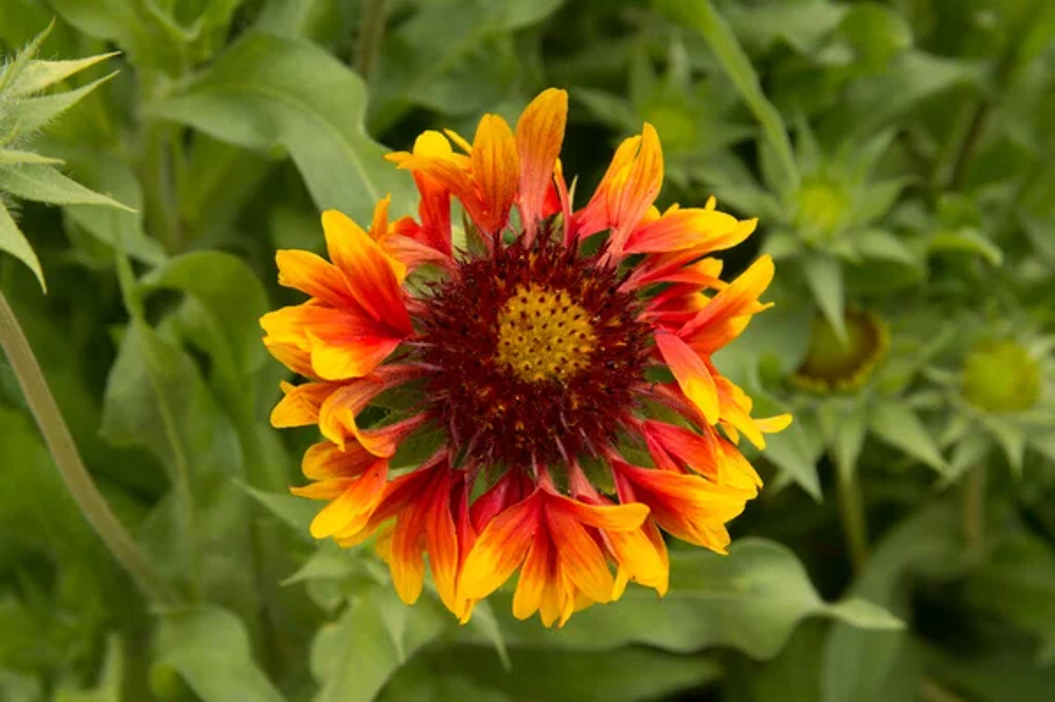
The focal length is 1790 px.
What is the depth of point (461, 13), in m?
0.306
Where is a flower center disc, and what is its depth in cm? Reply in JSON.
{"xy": [531, 354], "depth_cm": 22.4}
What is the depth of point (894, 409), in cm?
29.9
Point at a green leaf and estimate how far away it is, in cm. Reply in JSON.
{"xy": [704, 606], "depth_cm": 27.7}
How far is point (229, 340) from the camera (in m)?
0.276
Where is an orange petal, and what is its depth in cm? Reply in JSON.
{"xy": [540, 152], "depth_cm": 22.6}
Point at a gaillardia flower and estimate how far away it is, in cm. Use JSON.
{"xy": [524, 370], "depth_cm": 22.4}
